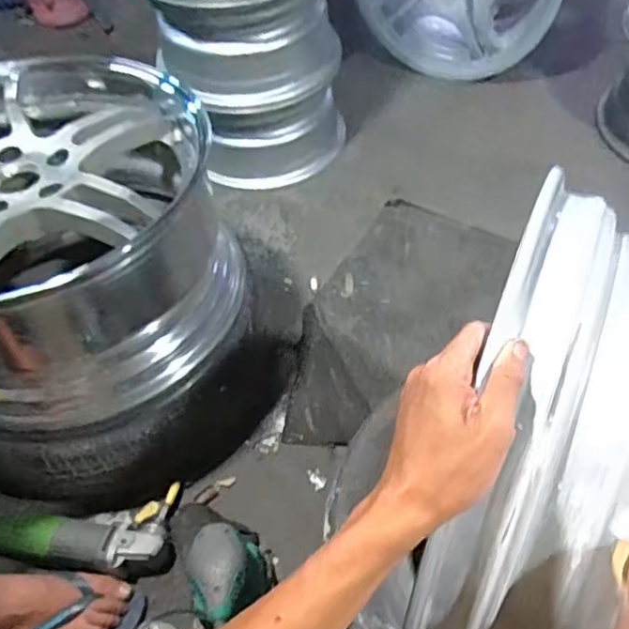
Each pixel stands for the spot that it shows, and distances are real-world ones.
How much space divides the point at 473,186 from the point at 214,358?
26.80 inches

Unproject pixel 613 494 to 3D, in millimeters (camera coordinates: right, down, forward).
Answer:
(189, 114, 367)

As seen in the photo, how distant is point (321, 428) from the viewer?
3.155ft

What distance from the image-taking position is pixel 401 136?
1.405 m

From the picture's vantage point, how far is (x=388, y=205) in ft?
4.196

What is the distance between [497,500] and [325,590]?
12.6cm

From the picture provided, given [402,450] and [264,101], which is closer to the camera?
[402,450]

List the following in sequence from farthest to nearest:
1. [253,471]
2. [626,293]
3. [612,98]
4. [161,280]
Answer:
[612,98] → [253,471] → [161,280] → [626,293]

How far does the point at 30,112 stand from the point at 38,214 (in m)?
0.272

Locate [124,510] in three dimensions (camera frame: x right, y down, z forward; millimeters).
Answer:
(-275, 293, 905)

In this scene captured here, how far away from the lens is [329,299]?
1.127 metres

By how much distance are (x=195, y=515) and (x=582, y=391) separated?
0.657 m

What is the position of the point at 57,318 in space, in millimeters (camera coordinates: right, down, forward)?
(-313, 15, 812)

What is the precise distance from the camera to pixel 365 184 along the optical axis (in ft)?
4.360

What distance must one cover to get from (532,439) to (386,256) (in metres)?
0.840

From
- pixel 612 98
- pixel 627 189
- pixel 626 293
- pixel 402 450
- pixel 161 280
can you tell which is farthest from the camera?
pixel 612 98

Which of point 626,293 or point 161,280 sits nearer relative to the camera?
point 626,293

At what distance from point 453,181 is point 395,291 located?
1.014 ft

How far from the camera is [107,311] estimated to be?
0.774m

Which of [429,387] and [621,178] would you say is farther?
[621,178]

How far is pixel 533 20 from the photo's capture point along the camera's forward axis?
4.680 feet

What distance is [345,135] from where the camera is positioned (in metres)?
1.435

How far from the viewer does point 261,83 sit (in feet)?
4.436
